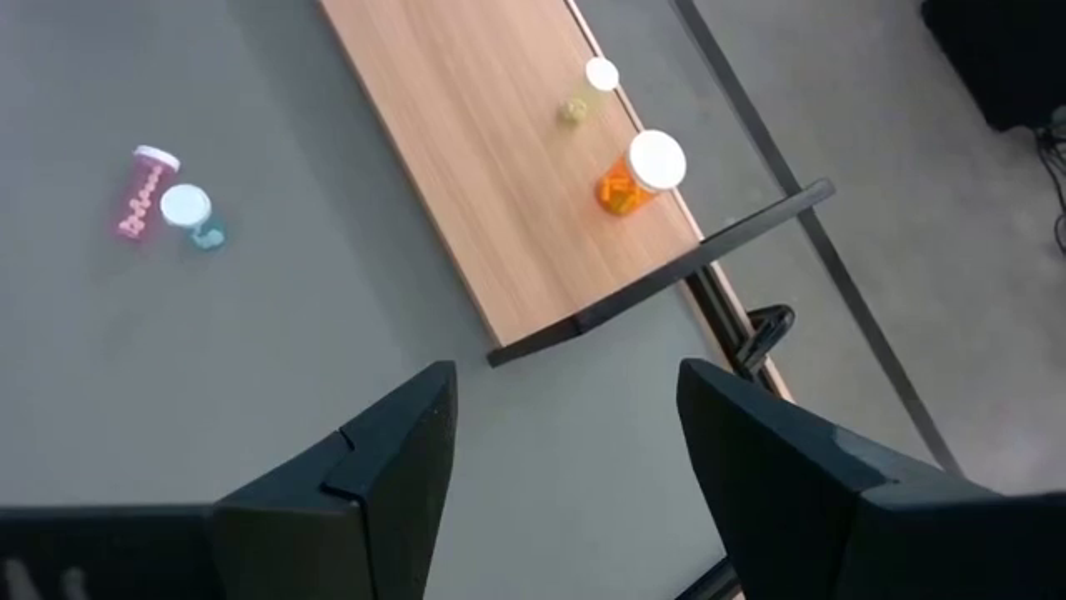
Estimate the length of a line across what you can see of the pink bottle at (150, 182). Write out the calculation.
True span: about 6.4 cm
Edges: (137, 239), (159, 148)
Span in pixels = sqrt((159 - 137)^2 + (239 - 148)^2) = 94 px
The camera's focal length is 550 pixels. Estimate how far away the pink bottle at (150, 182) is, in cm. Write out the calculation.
Distance from the camera = focal length * true span / span in pixels = 550 * 6.4 / 94 = 37.4 cm
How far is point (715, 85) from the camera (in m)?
1.644
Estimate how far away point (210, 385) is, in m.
0.367
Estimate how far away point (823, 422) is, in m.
0.077
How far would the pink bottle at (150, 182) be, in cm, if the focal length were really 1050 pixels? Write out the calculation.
Distance from the camera = focal length * true span / span in pixels = 1050 * 6.4 / 94 = 71.5 cm
